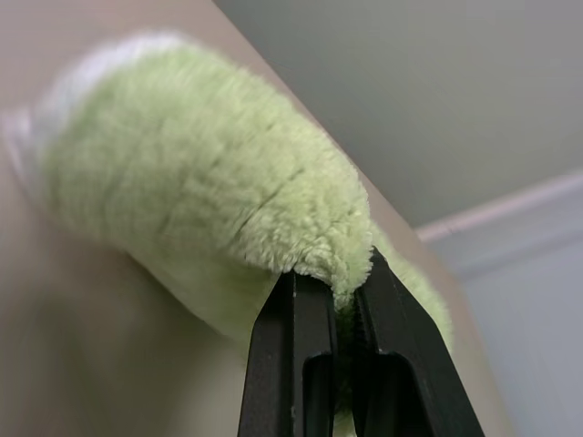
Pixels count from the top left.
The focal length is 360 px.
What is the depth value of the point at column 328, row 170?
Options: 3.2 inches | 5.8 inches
3.2 inches

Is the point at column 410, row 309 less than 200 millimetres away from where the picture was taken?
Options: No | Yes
Yes

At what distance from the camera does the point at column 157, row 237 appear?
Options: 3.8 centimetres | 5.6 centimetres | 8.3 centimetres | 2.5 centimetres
8.3 centimetres

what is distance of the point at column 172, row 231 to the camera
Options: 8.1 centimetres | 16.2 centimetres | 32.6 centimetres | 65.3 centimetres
8.1 centimetres

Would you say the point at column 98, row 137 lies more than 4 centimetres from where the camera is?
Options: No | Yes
Yes

